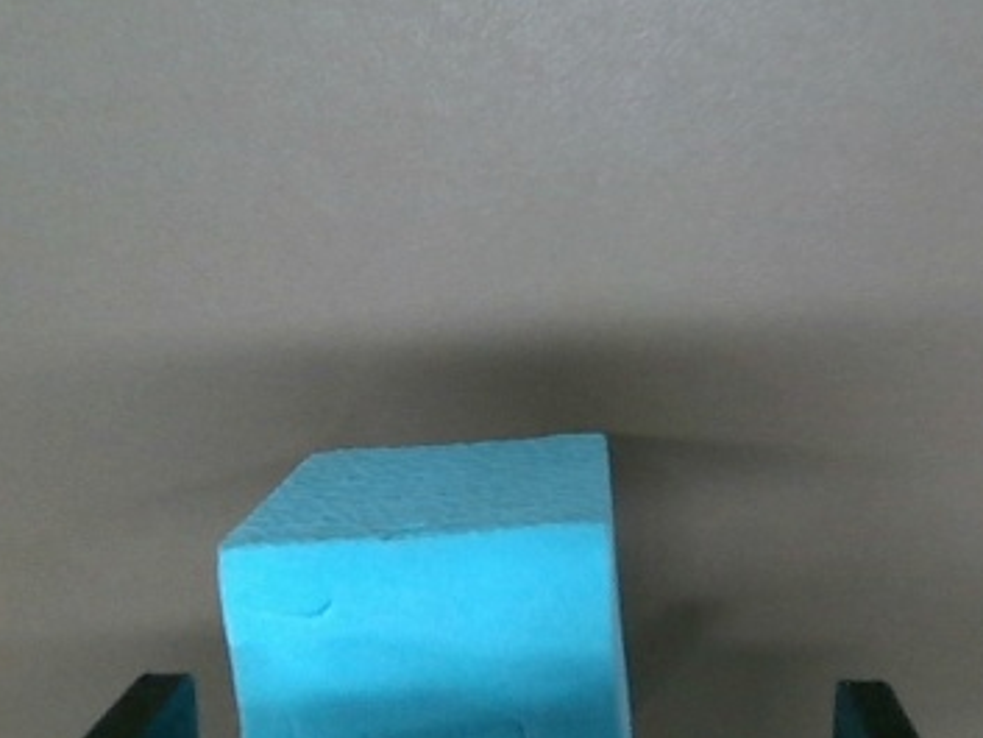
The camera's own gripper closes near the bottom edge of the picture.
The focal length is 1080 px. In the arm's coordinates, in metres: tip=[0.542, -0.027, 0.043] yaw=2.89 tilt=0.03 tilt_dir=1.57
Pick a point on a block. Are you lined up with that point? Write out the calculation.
Block: at (416, 591)
Spot straight below the gripper: (520, 704)
Gap right in the image ~ -0.014 m
Gap up in the image ~ 0.021 m
Image right, in the arm's axes = (cos(yaw), sin(yaw)) = (cos(2.89), sin(2.89)) = (-0.969, 0.249)
Image up, in the arm's axes = (-sin(yaw), cos(yaw)) = (-0.249, -0.969)
Move = gap right * image right + gap up * image up = -0.014 * (-0.969, 0.249) + 0.021 * (-0.249, -0.969) = (0.008, -0.024) m
New position = tip + move = (0.542, -0.027) + (0.008, -0.024) = (0.550, -0.051) m
Length of the move = sqrt(0.008**2 + (-0.024)**2) = 0.025 m
Lined up (within 0.02 m)? 0.025 >= 0.02, so no
